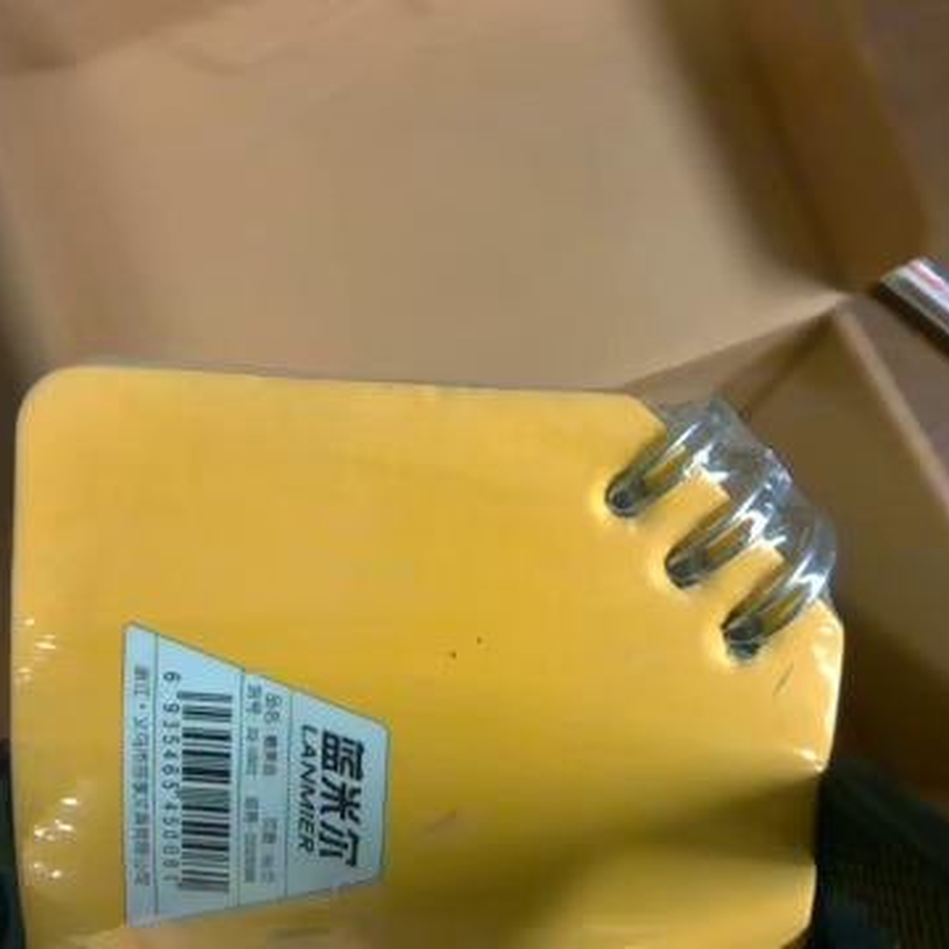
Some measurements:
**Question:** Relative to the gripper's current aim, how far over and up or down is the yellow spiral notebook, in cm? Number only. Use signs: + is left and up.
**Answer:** [-0.2, +2.3]

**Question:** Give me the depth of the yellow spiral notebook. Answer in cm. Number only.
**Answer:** 7.9

